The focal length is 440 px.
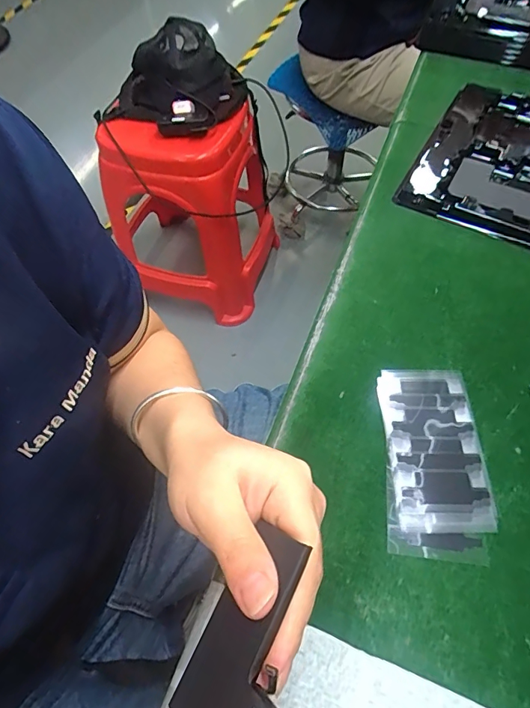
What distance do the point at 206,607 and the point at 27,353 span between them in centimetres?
16.7

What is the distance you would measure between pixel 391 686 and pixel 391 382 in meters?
0.171

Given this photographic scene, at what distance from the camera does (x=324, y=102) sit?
1.071 m

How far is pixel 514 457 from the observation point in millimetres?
277

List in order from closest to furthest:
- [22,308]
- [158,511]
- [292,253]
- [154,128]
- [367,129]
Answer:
[22,308] → [158,511] → [154,128] → [367,129] → [292,253]

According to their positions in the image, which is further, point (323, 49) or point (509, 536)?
point (323, 49)

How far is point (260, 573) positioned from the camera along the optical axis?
163mm

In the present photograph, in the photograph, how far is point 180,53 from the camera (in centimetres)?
91.0

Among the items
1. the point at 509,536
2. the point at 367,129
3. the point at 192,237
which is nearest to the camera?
the point at 509,536

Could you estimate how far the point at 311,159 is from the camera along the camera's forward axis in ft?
4.718

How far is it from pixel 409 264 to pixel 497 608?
0.250 m

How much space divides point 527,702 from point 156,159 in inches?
39.34

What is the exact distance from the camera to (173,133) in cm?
91.2

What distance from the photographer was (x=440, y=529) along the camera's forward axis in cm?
25.5

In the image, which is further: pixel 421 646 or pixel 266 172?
pixel 266 172

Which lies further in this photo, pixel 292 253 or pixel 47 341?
pixel 292 253

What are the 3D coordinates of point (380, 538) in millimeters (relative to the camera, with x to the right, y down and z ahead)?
(67, 106, 254)

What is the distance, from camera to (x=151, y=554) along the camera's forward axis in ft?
1.470

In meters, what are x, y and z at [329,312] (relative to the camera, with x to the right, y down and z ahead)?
(0.050, -0.032, 0.338)

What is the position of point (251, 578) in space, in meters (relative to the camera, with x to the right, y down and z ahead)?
(-0.005, 0.083, 0.163)

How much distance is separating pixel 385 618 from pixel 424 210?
12.94 inches

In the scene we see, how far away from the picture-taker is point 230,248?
1073mm

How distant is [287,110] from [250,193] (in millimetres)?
242
